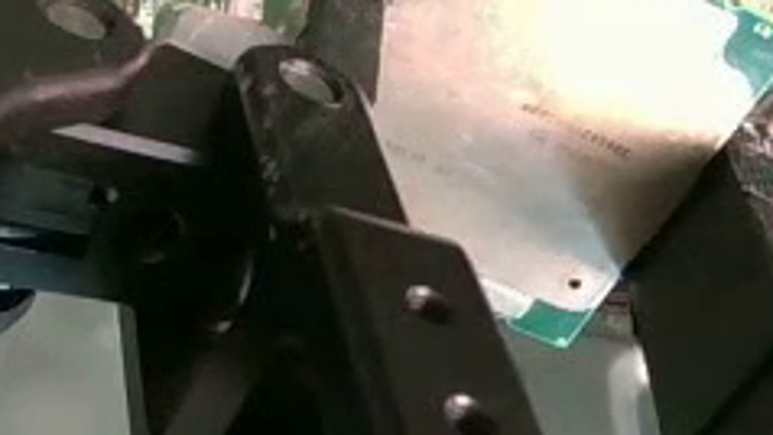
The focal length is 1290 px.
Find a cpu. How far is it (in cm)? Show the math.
Location: (582, 53)
Endpoints: (384, 35), (683, 192)
Size in pixels = √((683 − 384)² + (192 − 35)²) = 338 px
Physical size ≈ 4.0 cm
Depth = focal length × physical size ÷ size in pixels = 1290 × 4.0 ÷ 338 = 15.3 cm
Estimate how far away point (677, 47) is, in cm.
14.7
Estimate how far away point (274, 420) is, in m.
0.092
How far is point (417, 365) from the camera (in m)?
0.084
